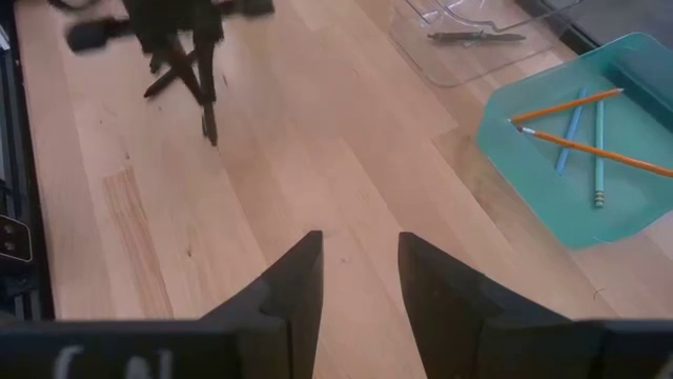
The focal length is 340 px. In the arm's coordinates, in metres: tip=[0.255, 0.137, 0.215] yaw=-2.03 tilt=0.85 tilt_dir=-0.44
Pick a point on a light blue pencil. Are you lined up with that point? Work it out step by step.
Light blue pencil: at (571, 132)
Spot straight below the gripper: (354, 327)
Gap right in the picture ≈ 0.278 m
Gap up in the picture ≈ 0.227 m
Picture right, in the arm's axes = (cos(yaw), sin(yaw)) = (cos(-2.03), sin(-2.03)) = (-0.443, -0.896)
Picture up, in the arm's axes = (-sin(yaw), cos(yaw)) = (0.896, -0.443)
Move = gap right × picture right + gap up × picture up = 0.278 × (-0.443, -0.896) + 0.227 × (0.896, -0.443) = (0.080, -0.350) m
Target = tip + move = (0.255, 0.137) + (0.080, -0.350) = (0.335, -0.213) m
Distance to move = √(0.080² + (-0.350)²) = 0.359 m
Lined up (within 0.02 m)? 0.359 ≥ 0.02, so no
